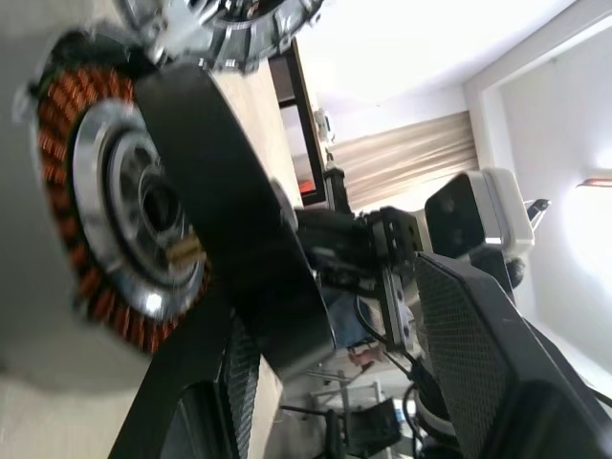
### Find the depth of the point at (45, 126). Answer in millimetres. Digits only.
91

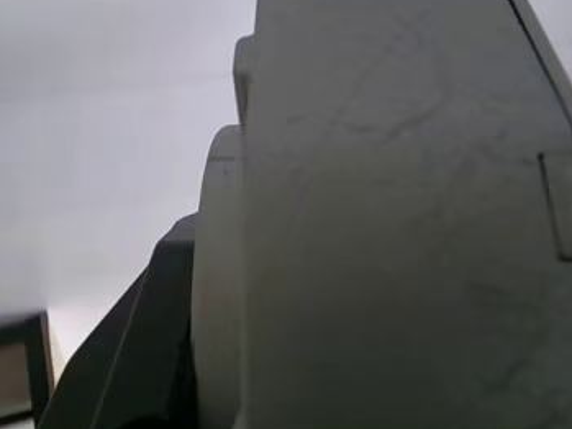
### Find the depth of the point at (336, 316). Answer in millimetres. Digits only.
60

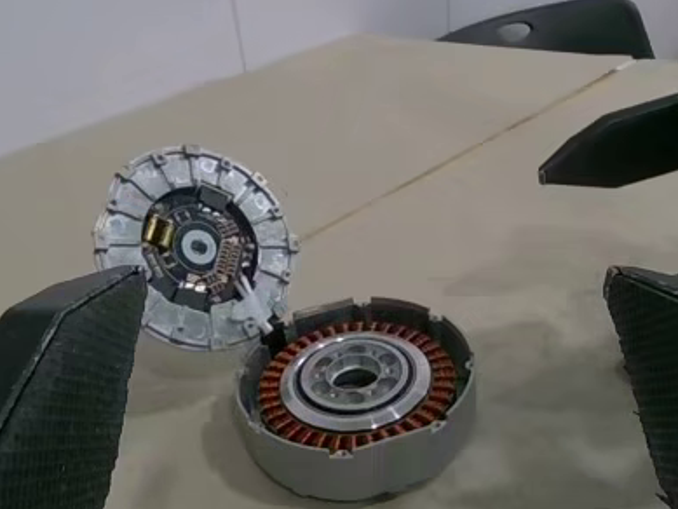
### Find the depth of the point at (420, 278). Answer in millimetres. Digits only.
327

